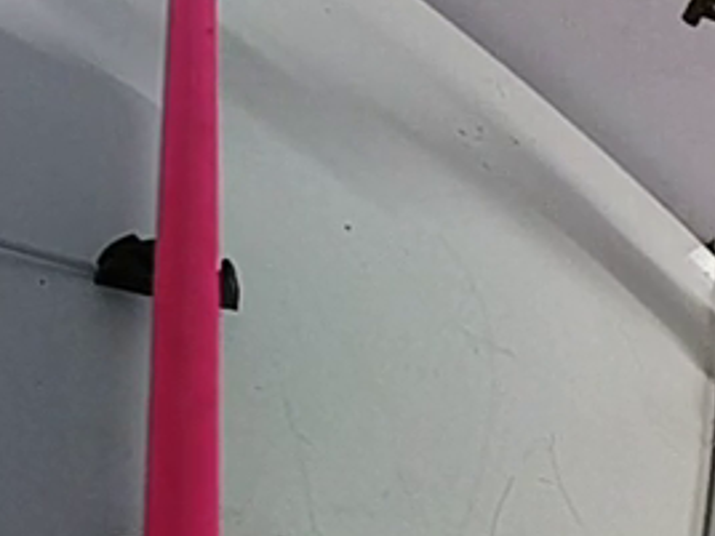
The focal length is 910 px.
Q1. the depth at pixel (30,289)? Answer in cm. Number only.
A1. 41.4

Q2. How much distance separates the camera from pixel (334,6)? Answer in cm. Number only.
A2. 73.5

Q3. I want the depth gap: how far behind pixel (174,225) is pixel (478,260)? Answer in cm. Number only.
A3. 54.2

Q4. Pixel (196,265) is it farther from camera than pixel (694,108)? (Y/N)
A4. N

